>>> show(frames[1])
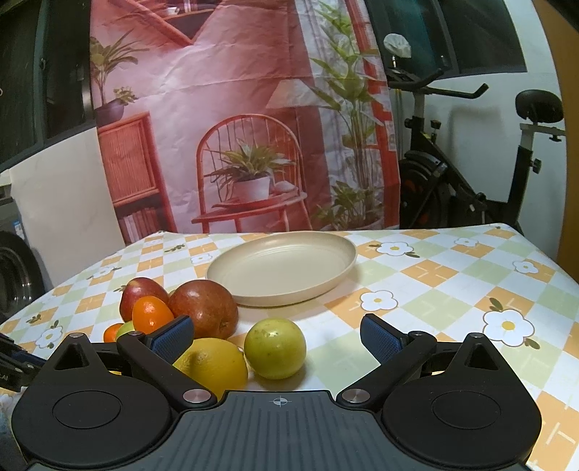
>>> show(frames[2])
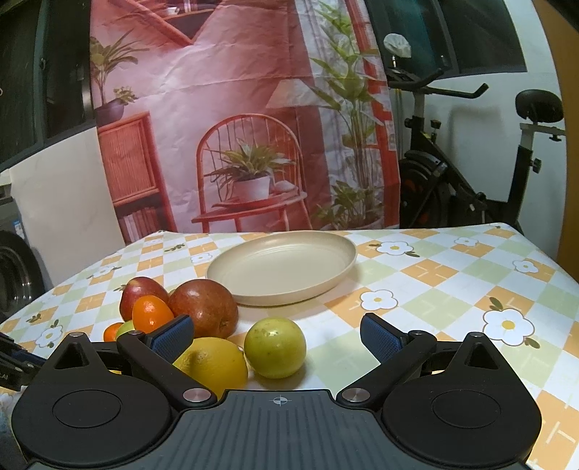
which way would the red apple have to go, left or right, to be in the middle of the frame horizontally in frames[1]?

right

